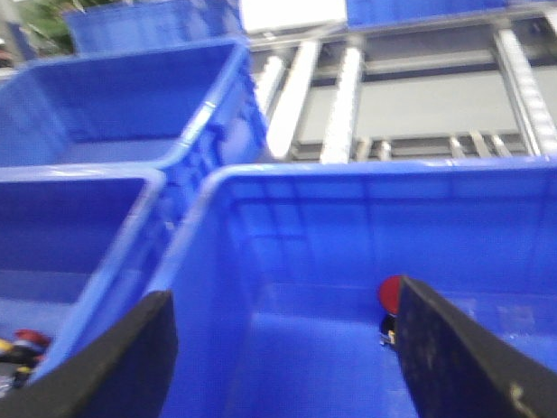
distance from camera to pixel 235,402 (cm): 41.1
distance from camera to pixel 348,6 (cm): 120.5
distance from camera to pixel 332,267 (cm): 46.2
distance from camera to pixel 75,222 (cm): 50.5
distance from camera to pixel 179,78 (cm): 71.3
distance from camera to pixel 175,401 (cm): 32.8
